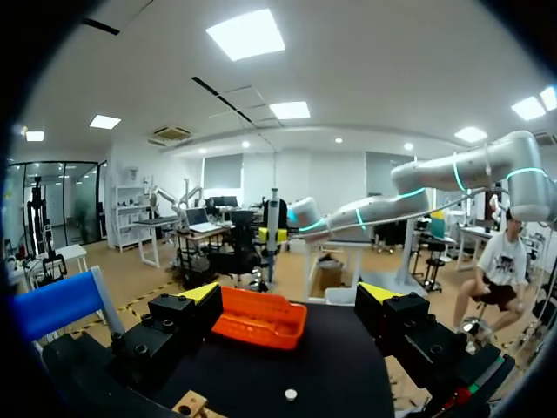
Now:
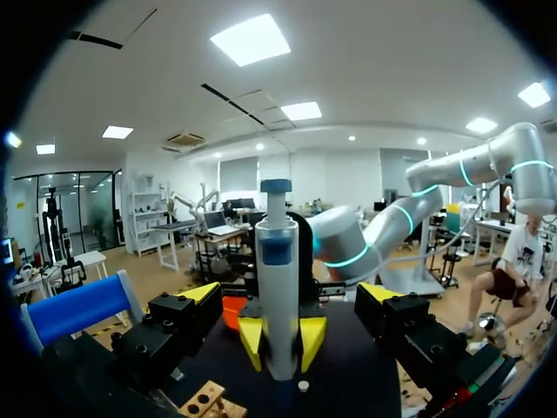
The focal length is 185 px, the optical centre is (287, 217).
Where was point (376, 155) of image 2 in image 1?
[362, 158]
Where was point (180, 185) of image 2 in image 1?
[164, 180]
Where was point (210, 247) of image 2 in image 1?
[191, 245]
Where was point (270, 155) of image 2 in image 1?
[255, 153]
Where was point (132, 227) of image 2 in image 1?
[114, 221]
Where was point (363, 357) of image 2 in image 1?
[353, 362]
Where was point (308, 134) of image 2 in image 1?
[295, 134]
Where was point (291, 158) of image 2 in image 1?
[277, 158]
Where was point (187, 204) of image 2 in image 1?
[170, 199]
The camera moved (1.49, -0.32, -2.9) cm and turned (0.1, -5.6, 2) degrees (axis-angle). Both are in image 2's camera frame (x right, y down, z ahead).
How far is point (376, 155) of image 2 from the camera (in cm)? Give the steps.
In image 1: (362, 158)
Lens distortion: too large to triangulate
Estimated depth ≈ 457.0 cm
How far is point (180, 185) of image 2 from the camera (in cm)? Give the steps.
In image 1: (164, 180)
Lens distortion: too large to triangulate
Estimated depth ≈ 484.3 cm
